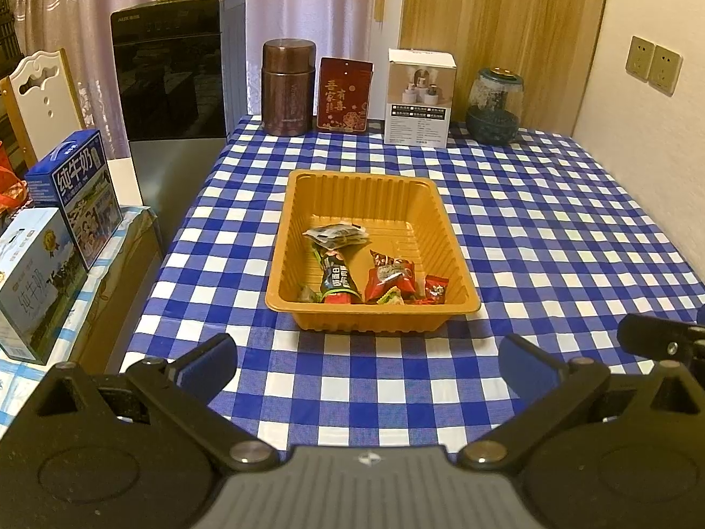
farther of the orange plastic tray at pixel (401, 211) and the brown metal canister at pixel (288, 58): brown metal canister
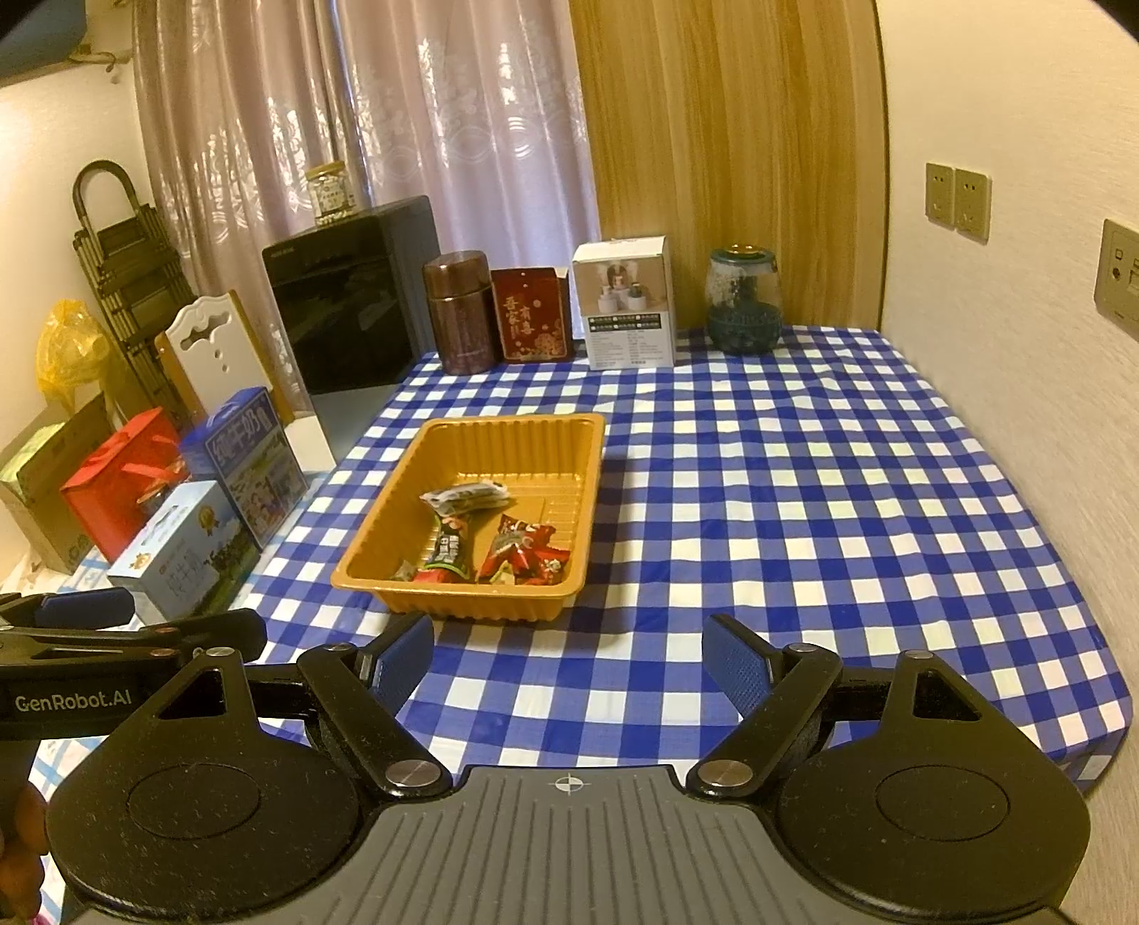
farther of the orange plastic tray at pixel (547, 457) and the brown canister at pixel (460, 297): brown canister
